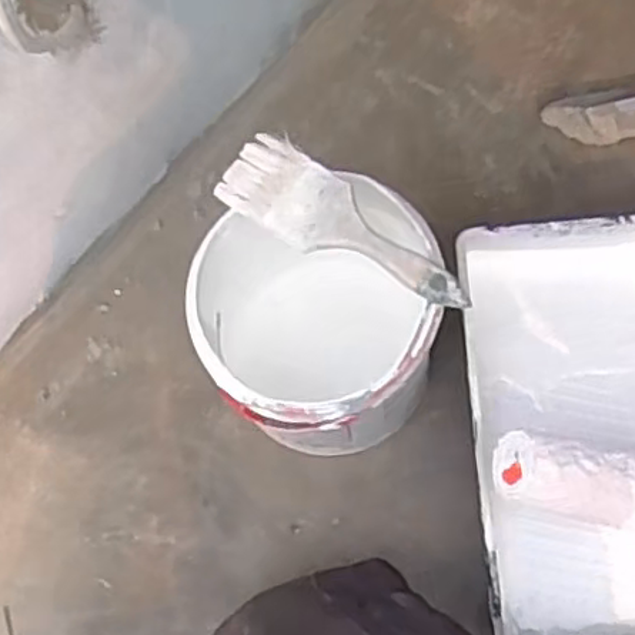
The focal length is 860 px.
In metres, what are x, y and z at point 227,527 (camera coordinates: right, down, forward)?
(-0.075, 0.175, 0.721)

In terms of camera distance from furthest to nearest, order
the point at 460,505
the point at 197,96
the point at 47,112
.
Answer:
the point at 197,96
the point at 460,505
the point at 47,112

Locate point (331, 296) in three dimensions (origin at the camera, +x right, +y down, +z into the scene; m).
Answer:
(0.012, -0.019, 0.739)

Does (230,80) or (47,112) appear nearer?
(47,112)

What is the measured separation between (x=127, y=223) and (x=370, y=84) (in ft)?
0.917

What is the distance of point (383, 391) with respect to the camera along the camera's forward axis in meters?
0.575

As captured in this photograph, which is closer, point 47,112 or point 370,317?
point 47,112

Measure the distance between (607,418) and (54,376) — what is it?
48.1 cm

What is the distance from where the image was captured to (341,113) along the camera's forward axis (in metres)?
0.854

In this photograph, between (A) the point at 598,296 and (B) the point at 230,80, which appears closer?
(A) the point at 598,296

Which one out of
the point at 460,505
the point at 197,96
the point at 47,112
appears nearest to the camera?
the point at 47,112

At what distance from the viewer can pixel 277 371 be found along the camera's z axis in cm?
75.4

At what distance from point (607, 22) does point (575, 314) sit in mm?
308

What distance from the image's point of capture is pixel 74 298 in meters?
0.800

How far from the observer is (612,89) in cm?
81.5

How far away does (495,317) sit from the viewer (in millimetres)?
719

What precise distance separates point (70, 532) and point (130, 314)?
199 millimetres

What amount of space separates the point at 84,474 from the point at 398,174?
15.67 inches

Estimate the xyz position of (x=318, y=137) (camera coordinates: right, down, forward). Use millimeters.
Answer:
(1, -178, 844)

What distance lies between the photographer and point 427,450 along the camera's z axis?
720 mm

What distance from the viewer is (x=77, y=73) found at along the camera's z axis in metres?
0.636

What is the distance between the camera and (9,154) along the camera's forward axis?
0.628m

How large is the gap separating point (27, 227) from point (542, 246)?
1.386ft
